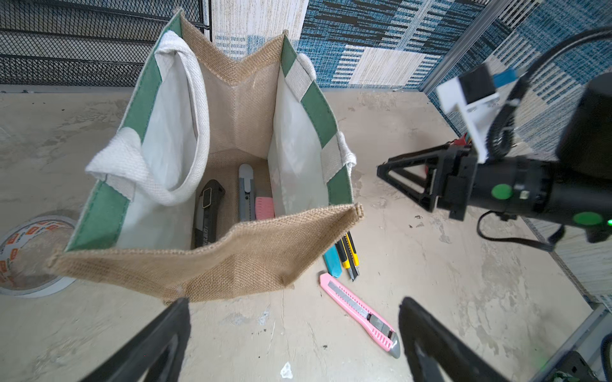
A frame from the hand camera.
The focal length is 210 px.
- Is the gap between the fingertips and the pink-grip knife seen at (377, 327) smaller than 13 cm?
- no
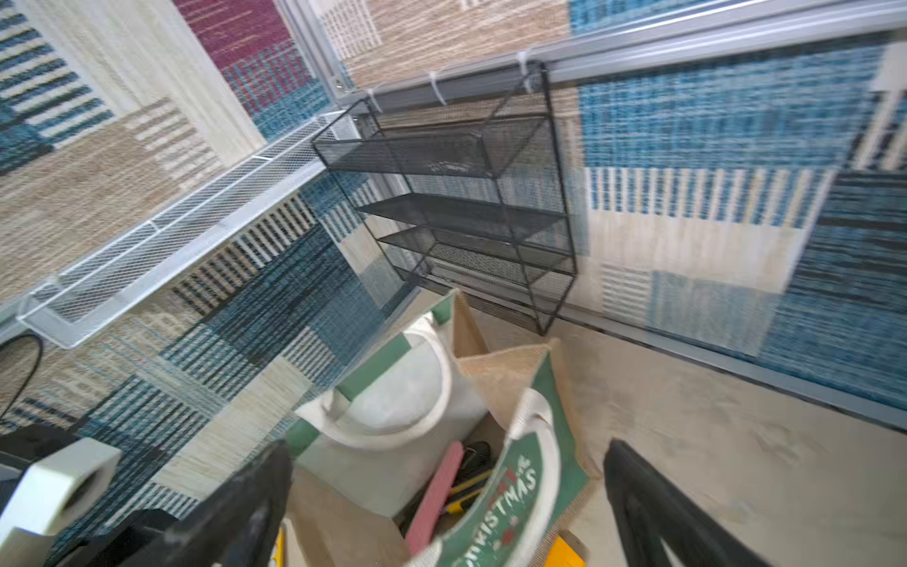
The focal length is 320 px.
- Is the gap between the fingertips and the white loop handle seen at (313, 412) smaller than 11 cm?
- no
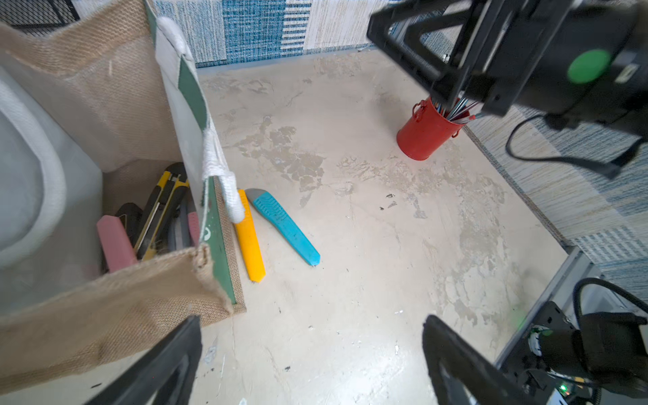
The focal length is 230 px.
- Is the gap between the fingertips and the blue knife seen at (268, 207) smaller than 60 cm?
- yes
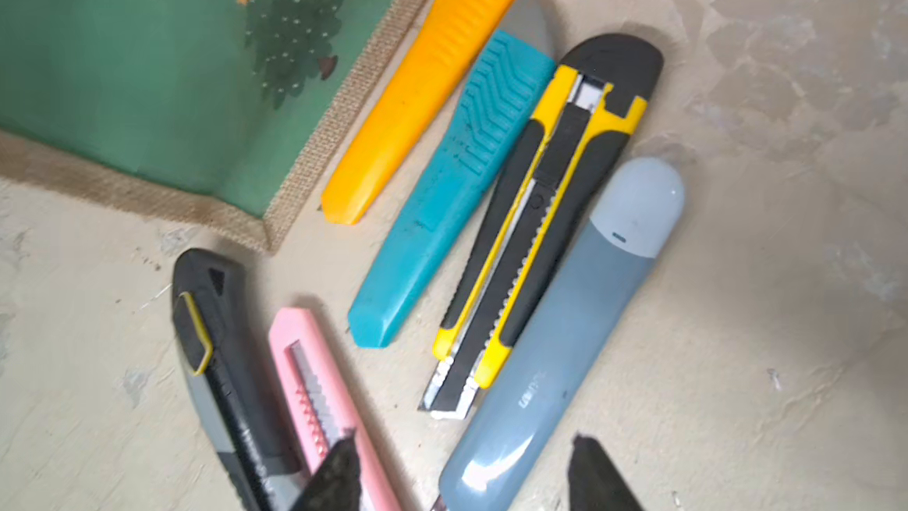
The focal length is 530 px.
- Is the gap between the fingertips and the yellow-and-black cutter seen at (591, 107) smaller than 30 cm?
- yes
